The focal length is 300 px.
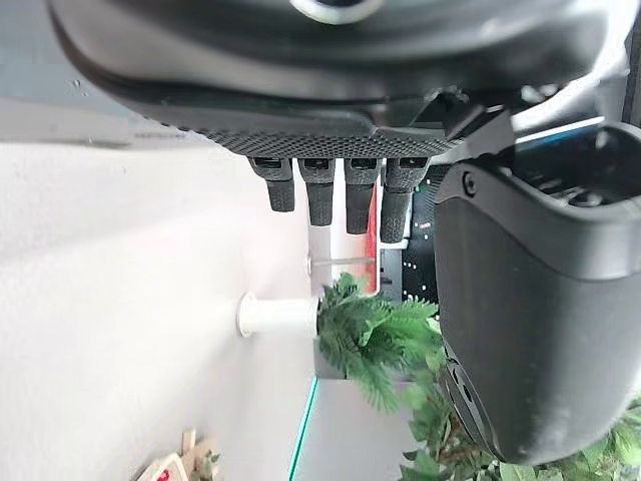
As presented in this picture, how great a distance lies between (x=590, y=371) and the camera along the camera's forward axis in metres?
0.067

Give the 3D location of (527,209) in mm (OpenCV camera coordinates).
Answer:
(40, -9, 64)

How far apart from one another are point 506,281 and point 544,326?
0.012 meters

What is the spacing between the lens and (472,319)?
89 millimetres

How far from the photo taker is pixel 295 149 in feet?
0.307

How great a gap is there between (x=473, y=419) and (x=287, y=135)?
0.106 m

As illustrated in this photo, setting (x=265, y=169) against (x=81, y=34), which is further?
(x=265, y=169)

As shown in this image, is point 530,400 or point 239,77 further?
point 530,400

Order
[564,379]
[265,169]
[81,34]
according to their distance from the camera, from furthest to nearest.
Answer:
1. [265,169]
2. [564,379]
3. [81,34]

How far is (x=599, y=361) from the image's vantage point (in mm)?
65

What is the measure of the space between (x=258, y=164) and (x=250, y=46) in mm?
83

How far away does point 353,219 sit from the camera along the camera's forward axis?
0.181 metres

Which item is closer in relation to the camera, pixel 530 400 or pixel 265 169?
pixel 530 400

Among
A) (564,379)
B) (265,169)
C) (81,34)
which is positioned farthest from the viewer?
(265,169)

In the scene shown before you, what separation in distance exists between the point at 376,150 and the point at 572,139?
5.0 cm

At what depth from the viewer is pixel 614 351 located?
63 millimetres

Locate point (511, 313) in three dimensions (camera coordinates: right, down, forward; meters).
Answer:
(0.042, 0.015, 0.074)

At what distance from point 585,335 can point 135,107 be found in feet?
0.335

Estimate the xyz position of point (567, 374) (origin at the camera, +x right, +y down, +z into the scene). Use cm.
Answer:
(5.3, 2.8, 7.0)

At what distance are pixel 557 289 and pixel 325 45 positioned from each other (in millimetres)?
63

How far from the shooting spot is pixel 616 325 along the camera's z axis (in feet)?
0.199

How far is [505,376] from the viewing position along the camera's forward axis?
8.1 centimetres

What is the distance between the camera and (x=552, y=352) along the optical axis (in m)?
0.070
